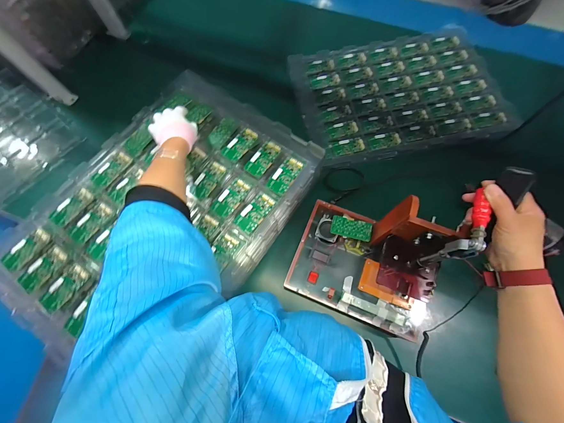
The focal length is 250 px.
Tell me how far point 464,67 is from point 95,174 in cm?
114.5

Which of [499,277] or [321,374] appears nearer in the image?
[321,374]

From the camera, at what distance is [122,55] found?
2.998 ft

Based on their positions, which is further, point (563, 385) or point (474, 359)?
point (474, 359)

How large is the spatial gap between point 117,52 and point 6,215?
2.149ft

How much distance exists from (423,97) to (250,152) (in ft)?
2.036

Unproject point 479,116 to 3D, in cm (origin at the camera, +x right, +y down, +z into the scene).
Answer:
(61.7, -29.6, 77.0)

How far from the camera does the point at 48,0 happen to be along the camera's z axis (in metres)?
0.770

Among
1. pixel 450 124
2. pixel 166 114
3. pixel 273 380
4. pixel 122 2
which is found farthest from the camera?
pixel 122 2

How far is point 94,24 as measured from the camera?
0.936 metres

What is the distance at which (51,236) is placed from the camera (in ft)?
1.744

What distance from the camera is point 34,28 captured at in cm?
74.4

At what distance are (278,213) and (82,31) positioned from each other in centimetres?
105.9

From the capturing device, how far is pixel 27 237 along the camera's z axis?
1.745 ft

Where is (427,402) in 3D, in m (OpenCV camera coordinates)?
(0.157, 0.206, 0.267)

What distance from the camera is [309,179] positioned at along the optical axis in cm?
59.8

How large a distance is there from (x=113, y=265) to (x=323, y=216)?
504mm

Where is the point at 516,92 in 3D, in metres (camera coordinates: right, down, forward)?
(0.740, -0.376, 0.780)

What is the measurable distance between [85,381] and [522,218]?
1.556 ft

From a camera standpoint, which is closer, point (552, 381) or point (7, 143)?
point (552, 381)

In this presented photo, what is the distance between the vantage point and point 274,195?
1.864ft

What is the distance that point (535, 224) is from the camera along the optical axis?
31.3 cm

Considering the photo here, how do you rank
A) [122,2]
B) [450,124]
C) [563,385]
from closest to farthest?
1. [563,385]
2. [450,124]
3. [122,2]
